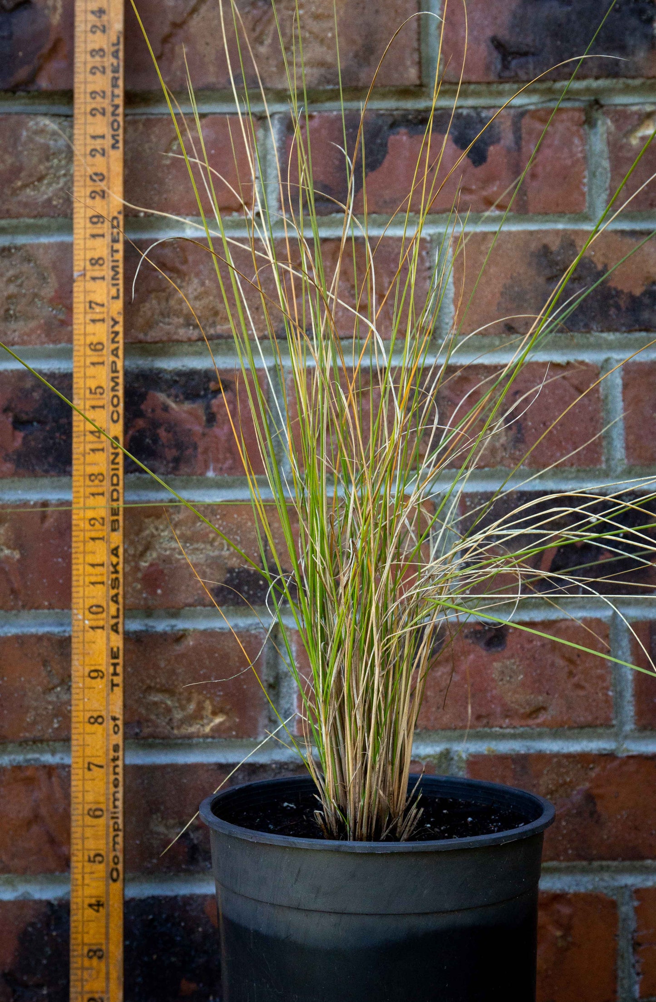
the pot lip ridge seen at x=387, y=845 range from camera: 52.0 cm
the red brick seen at x=467, y=175 range from camera: 77.5 cm
the spot at x=380, y=685 range from camera: 57.2 cm
the spot at x=8, y=429 range from camera: 77.4 cm
the spot at x=206, y=374 range from camera: 77.5 cm
the spot at x=3, y=71 range from camera: 77.7 cm
